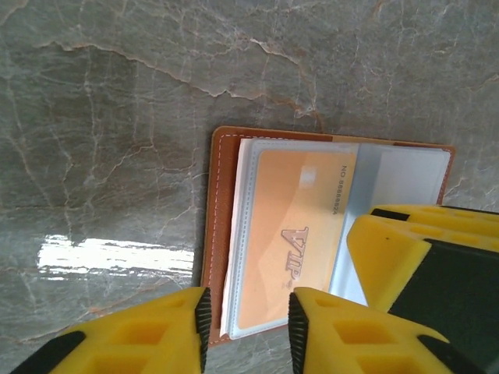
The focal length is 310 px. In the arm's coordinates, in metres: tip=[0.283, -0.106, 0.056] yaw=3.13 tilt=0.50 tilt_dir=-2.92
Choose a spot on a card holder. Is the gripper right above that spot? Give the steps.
Card holder: pixel (217, 226)
Spot straight below the gripper: (203, 242)
Error right in the picture ≈ 0.006 m
Error up in the picture ≈ 0.007 m
Picture right, in the arm's axes = (cos(yaw), sin(yaw)) = (cos(3.13), sin(3.13)) = (-1.000, 0.012)
Picture up, in the arm's axes = (-sin(yaw), cos(yaw)) = (-0.012, -1.000)
Move = error right × picture right + error up × picture up = 0.006 × (-1.000, 0.012) + 0.007 × (-0.012, -1.000) = (-0.006, -0.007) m
Goal = tip + move = (0.283, -0.106) + (-0.006, -0.007) = (0.277, -0.113) m
Distance to move = √((-0.006)² + (-0.007)²) = 0.009 m
Lined up (within 0.02 m)? 0.009 < 0.02, so yes
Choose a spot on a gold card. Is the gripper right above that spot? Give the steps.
Gold card: pixel (288, 234)
Spot straight below the gripper: (203, 242)
Error right in the picture ≈ 0.039 m
Error up in the picture ≈ -0.004 m
Picture right, in the arm's axes = (cos(yaw), sin(yaw)) = (cos(3.13), sin(3.13)) = (-1.000, 0.012)
Picture up, in the arm's axes = (-sin(yaw), cos(yaw)) = (-0.012, -1.000)
Move = error right × picture right + error up × picture up = 0.039 × (-1.000, 0.012) + (-0.004) × (-0.012, -1.000) = (-0.039, 0.004) m
Goal = tip + move = (0.283, -0.106) + (-0.039, 0.004) = (0.244, -0.102) m
Distance to move = √((-0.039)² + 0.004²) = 0.039 m
Lined up (within 0.02 m)? 0.039 ≥ 0.02, so no
